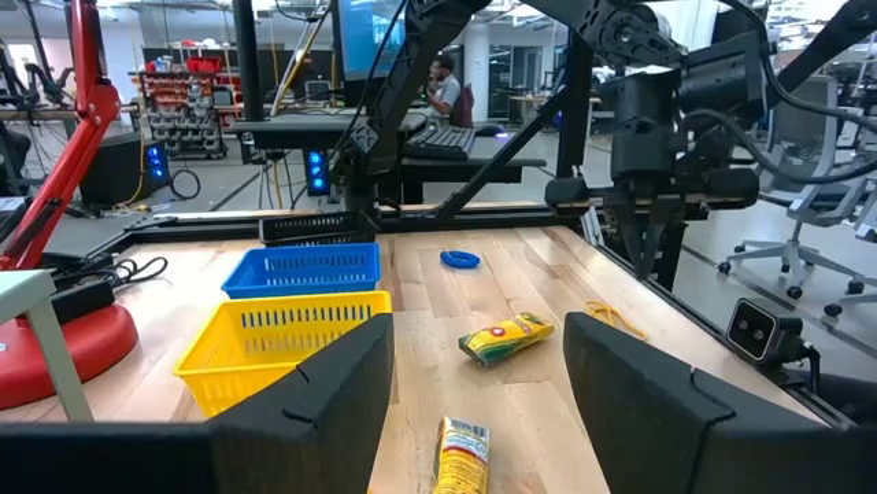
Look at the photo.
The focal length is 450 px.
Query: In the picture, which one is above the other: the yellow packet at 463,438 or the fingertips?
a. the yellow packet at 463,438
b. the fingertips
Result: b.
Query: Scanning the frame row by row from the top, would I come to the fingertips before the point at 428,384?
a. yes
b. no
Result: a.
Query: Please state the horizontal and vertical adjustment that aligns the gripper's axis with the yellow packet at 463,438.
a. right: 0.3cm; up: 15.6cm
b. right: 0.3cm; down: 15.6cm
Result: b.
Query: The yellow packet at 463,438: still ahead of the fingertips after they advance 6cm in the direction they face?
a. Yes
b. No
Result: a.
